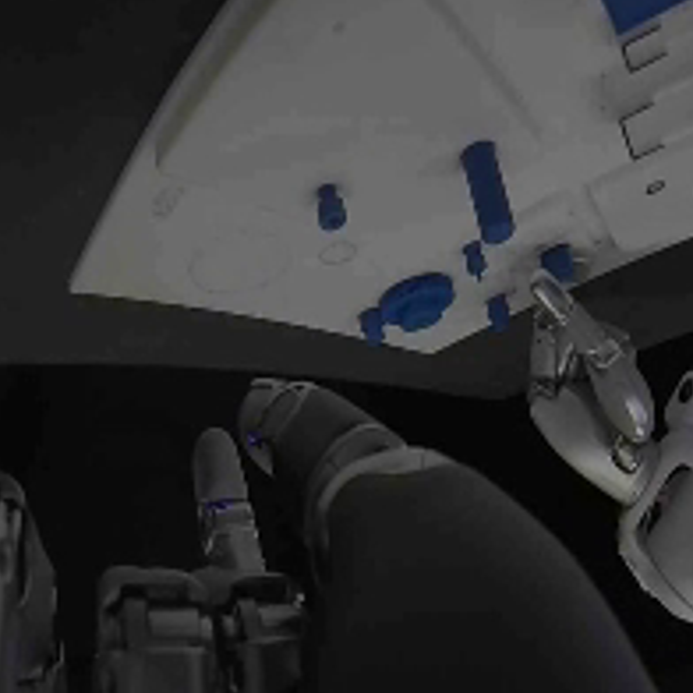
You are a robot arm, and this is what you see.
Along the camera's viewing axis, the spot at column 26, row 167 is 18 centimetres out.
Along the camera's viewing axis, the board @ column 418, row 68 is 18 centimetres out.
Along the camera's viewing axis, the spot at column 8, row 76 is 15 centimetres out.
Along the camera's viewing axis, the spot at column 22, row 54 is 14 centimetres out.
Along the camera's viewing axis, the spot at column 79, row 139 is 19 centimetres out.
